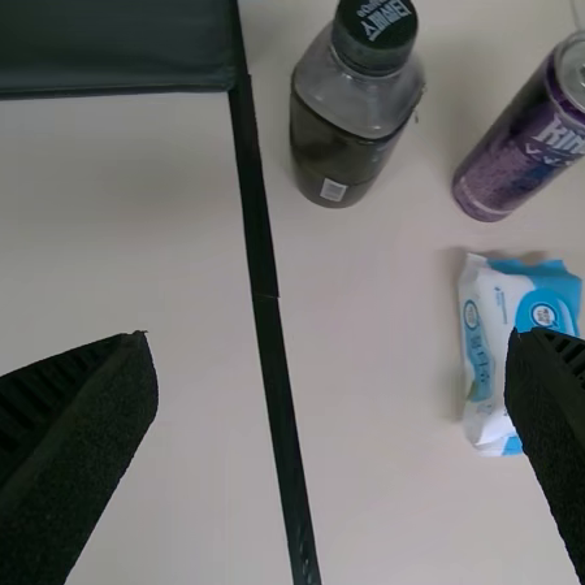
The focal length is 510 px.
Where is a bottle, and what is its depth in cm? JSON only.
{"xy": [359, 77], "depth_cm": 25.3}
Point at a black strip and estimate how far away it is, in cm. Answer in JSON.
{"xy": [241, 96], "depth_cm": 39.5}
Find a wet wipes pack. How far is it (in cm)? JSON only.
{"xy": [506, 295], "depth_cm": 35.7}
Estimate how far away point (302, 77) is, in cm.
27.3
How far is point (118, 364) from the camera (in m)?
0.098
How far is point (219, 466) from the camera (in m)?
0.340
